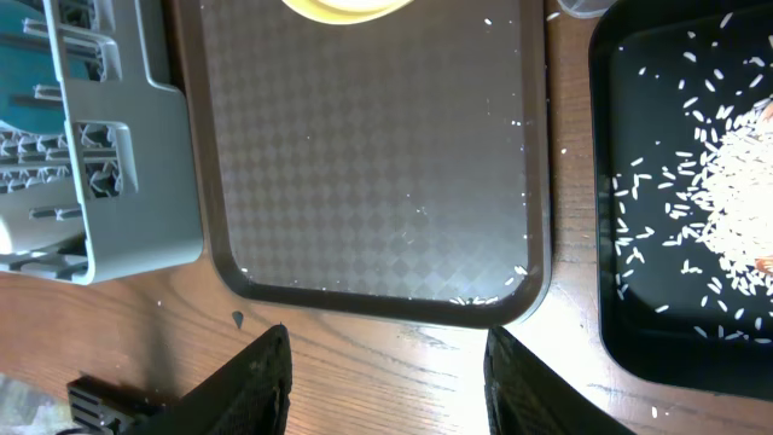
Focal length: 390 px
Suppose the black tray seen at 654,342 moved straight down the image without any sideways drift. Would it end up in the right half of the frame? yes
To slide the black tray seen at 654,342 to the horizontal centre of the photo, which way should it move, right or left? left
